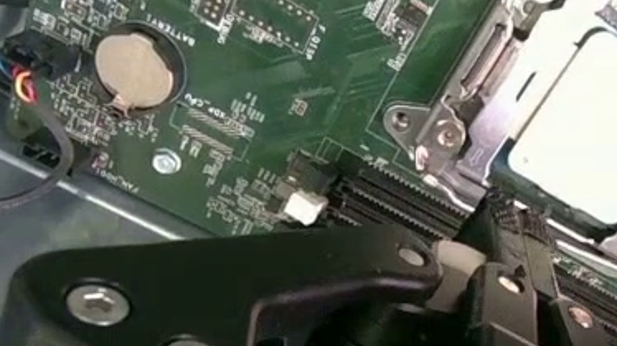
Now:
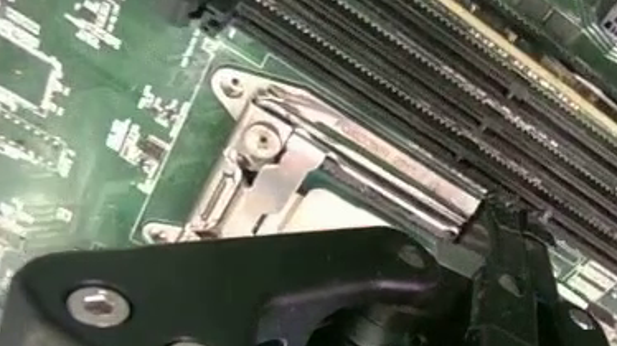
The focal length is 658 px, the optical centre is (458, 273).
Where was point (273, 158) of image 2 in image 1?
[555, 2]
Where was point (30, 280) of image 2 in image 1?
on the gripper
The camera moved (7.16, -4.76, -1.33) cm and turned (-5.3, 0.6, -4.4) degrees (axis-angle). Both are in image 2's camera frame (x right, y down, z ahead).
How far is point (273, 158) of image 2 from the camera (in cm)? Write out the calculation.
Same point in image 1: (555, 2)
Lens distortion: small
Without the rotation = (555, 2) rotated by (5.3, -0.6, 4.4) degrees = (576, -63)
Shift in x = 576 - 273 = 303 px
Pixels from centre = 576 - 458 = 118 px
Depth = (focal length * move right - pixels from centre * move ahead) / shift = (658 * 7.16 - 118 * (-1.33)) / 303 = (4711.28 - (-156.94)) / 303 = 4868.22 / 303 = 16.1 cm
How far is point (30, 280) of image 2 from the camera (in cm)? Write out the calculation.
Same point in image 1: it moves with the camera, so can't triangulate
Estimated depth ~ 6.7 cm
